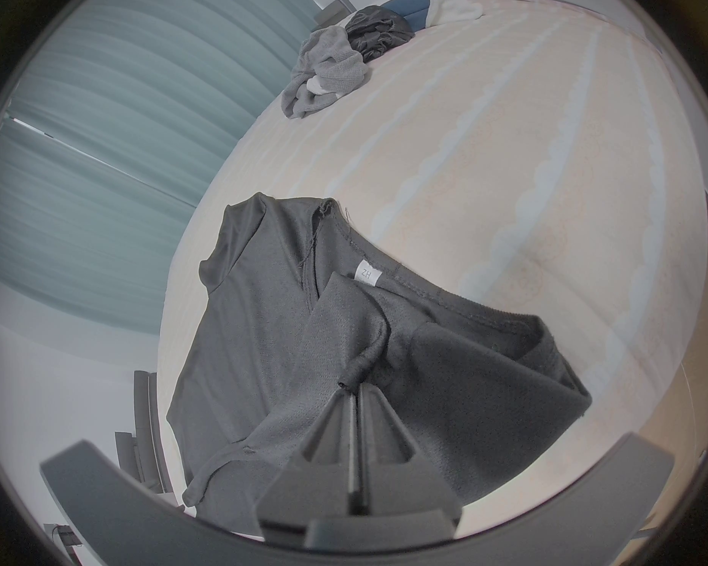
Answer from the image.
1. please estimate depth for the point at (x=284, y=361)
14.9 centimeters.
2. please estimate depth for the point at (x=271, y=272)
19.4 centimeters.
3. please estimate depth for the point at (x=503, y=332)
7.8 centimeters.
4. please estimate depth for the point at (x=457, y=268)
10.1 centimeters.
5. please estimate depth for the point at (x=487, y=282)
9.0 centimeters.
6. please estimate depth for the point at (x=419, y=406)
8.8 centimeters.
